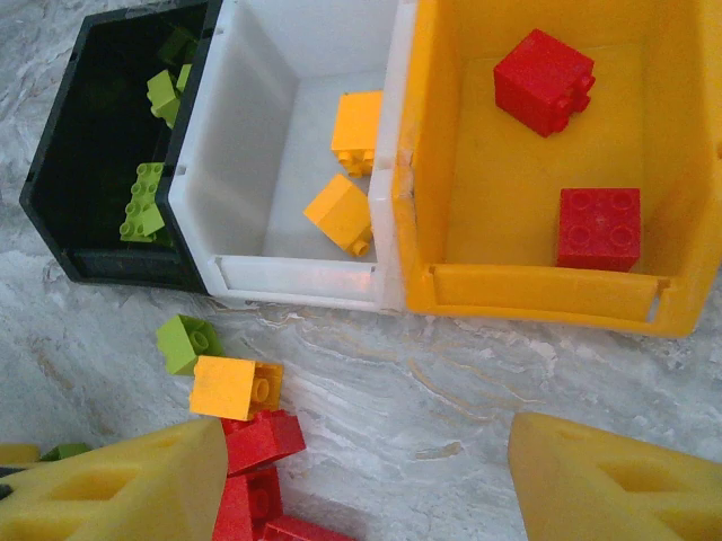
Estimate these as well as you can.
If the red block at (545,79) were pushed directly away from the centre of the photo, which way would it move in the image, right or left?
Right
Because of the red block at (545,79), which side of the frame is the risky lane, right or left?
Right
